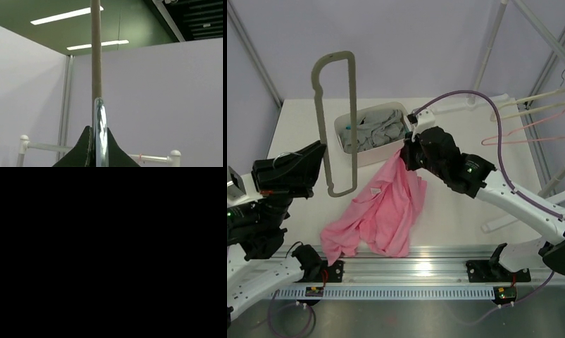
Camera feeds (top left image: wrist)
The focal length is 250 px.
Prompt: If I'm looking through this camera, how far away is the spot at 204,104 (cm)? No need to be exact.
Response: About 88 cm.

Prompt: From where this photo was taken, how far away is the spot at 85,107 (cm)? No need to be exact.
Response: About 111 cm.

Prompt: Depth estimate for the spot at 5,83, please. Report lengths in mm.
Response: About 883 mm.

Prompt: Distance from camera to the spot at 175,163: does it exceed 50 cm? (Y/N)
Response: Y.

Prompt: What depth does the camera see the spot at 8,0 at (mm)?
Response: About 1306 mm.

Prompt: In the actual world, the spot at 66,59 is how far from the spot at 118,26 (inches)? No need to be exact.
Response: About 51 in.

